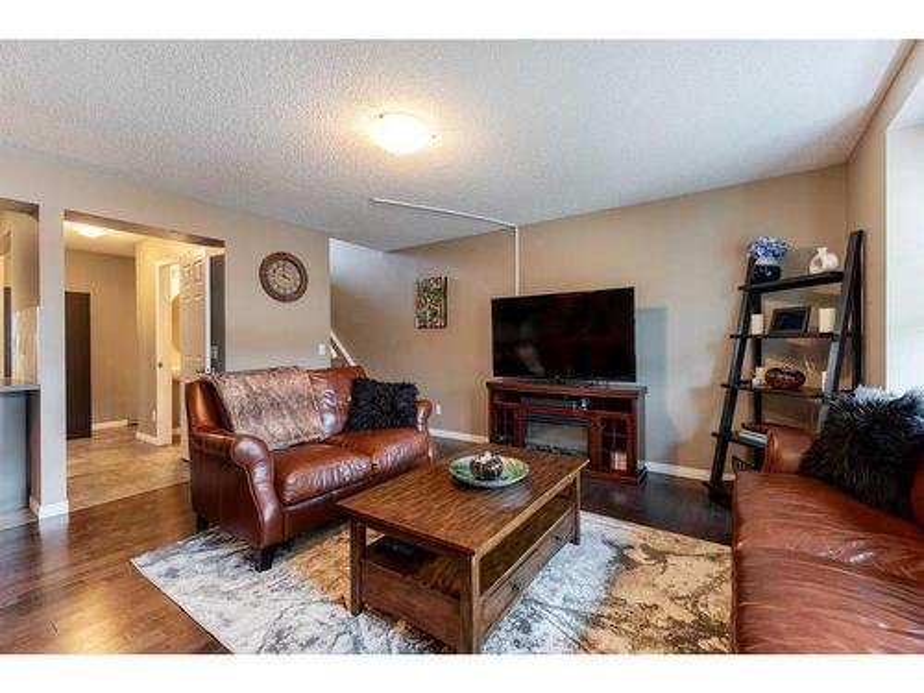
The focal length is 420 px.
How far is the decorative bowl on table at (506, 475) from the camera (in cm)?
193.1
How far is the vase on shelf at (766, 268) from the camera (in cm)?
292.0
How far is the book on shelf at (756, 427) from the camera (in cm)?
277.8
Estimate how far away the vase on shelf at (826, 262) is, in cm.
266.0
